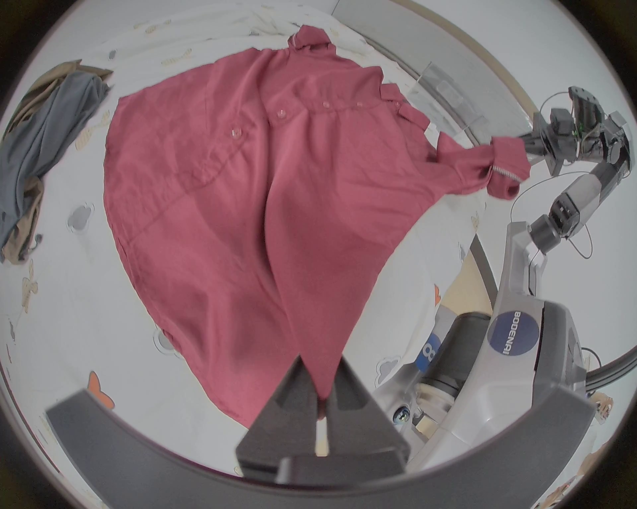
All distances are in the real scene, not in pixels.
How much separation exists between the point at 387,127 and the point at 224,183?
0.266 metres

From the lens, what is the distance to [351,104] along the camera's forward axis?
0.800ft

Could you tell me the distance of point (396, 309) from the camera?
19.1 cm

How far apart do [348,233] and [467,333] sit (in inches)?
12.22

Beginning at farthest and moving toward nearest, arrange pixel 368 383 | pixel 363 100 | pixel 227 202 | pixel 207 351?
pixel 363 100
pixel 368 383
pixel 227 202
pixel 207 351

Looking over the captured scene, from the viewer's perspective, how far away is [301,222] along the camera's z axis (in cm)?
15.1

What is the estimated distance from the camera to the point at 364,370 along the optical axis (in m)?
0.164

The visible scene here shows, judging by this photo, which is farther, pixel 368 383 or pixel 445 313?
pixel 445 313

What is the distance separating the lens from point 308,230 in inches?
6.04

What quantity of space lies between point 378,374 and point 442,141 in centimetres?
39.7

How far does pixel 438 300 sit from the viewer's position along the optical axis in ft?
0.744

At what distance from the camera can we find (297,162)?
16.0 centimetres

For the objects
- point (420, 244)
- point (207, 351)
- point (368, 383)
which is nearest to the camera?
point (207, 351)

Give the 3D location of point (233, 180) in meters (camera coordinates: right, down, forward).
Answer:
(-0.080, -0.071, 0.145)

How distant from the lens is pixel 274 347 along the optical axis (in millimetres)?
118

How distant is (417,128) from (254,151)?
1.299ft

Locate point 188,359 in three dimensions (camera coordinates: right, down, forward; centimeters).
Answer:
(-10.7, 8.7, 10.7)

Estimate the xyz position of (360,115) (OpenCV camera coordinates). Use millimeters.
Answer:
(72, -238, 238)

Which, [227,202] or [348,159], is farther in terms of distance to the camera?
[348,159]

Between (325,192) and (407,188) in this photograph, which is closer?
(325,192)

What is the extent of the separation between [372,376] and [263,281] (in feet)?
0.531

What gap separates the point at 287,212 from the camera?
14.5 cm

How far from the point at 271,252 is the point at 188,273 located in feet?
0.235
